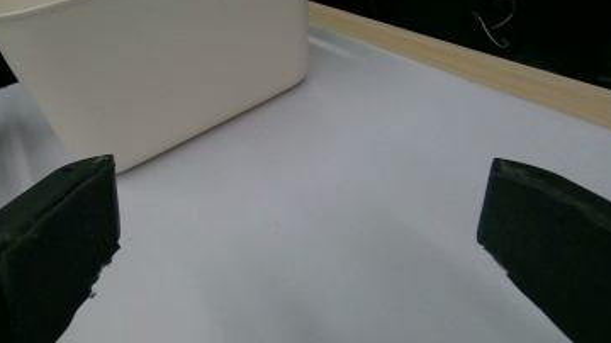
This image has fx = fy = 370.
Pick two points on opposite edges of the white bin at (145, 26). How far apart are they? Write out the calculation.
Real span: about 23.2 cm
Edge pixels: (17, 79), (305, 6)
Span in the image = sqrt((305 - 17)^2 + (79 - 6)^2) = 297 px
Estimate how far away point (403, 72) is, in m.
0.37
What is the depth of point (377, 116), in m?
0.32
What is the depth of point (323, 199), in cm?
26.0
